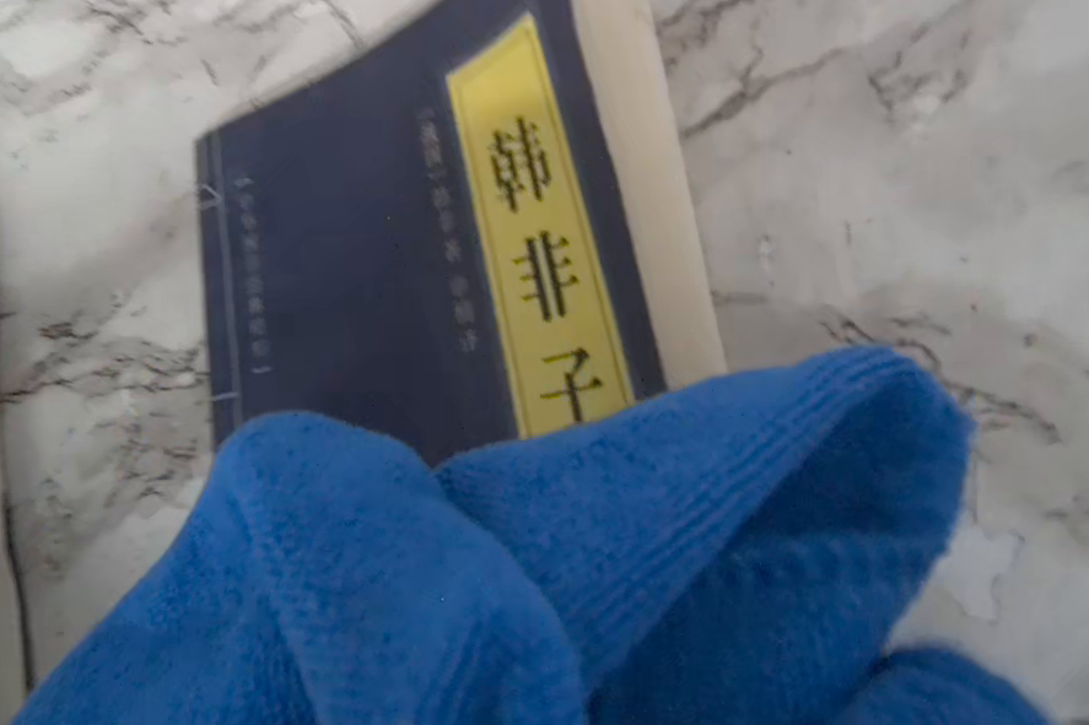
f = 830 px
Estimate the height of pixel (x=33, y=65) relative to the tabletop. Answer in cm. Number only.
0.0

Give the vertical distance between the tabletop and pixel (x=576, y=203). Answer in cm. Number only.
2.5

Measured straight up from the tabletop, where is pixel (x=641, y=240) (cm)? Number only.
2.4

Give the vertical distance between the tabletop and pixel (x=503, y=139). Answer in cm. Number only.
2.2

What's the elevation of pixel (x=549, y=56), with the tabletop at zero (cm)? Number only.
2.5

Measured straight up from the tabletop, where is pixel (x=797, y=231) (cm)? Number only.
0.0

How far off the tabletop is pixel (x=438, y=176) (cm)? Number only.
1.8

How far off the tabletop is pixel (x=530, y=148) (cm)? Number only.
2.3

